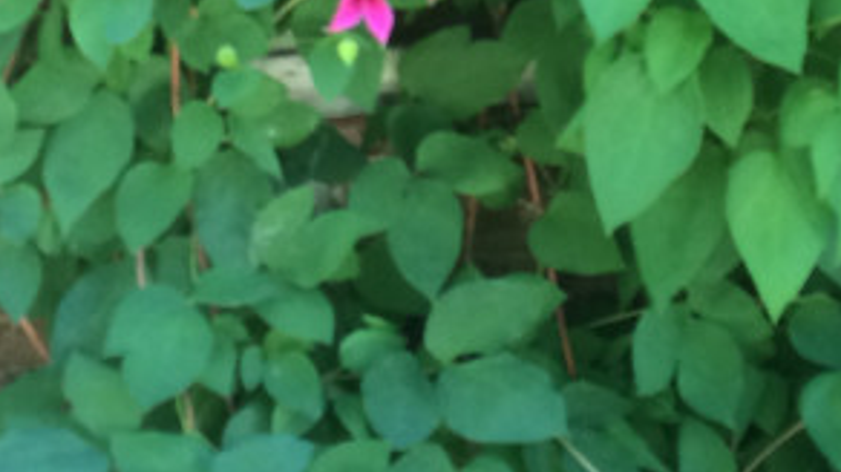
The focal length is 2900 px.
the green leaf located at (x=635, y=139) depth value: 1.643 metres
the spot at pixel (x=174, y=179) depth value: 1.758 metres
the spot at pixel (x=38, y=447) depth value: 1.681 metres
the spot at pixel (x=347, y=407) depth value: 1.770 metres
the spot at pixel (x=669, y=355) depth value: 1.794 metres
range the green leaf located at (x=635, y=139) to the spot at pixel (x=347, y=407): 0.279 metres
